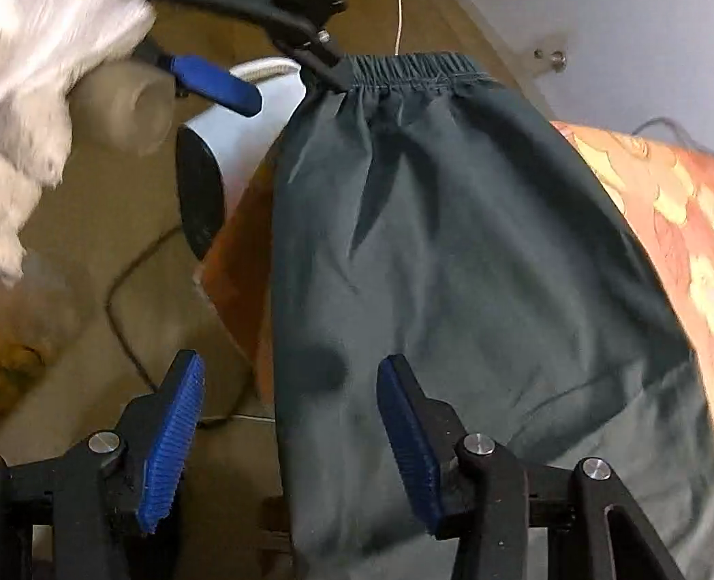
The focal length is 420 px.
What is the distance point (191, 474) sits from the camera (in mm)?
429

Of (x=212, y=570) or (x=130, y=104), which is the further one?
(x=212, y=570)

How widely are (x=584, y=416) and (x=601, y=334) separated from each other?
4.1 cm

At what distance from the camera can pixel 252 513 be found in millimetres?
420

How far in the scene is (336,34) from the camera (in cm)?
79.9

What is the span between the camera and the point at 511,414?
14.6 centimetres

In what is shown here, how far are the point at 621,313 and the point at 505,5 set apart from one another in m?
1.017

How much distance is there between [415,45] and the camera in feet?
2.760

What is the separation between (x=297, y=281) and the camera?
0.145m

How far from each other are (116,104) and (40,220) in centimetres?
55.5

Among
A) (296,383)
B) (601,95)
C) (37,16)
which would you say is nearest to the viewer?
(37,16)

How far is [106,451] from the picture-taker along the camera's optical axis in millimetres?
65

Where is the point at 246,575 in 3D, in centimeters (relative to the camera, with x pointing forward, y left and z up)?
(38.9, 10.9, -33.2)

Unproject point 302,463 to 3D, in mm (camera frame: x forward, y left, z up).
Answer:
(123, 15, -54)

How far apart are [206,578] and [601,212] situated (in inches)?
20.03

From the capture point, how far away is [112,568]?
43mm

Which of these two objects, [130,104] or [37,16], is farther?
[130,104]

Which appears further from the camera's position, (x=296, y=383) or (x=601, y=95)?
(x=601, y=95)

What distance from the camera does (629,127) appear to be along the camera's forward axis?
0.607 metres

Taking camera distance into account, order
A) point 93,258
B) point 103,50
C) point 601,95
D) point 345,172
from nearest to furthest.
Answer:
point 103,50, point 345,172, point 93,258, point 601,95

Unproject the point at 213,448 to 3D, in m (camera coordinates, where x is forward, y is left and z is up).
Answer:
(0.446, 0.160, -0.189)

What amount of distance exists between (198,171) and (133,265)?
0.778 ft

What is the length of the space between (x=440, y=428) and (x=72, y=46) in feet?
0.418
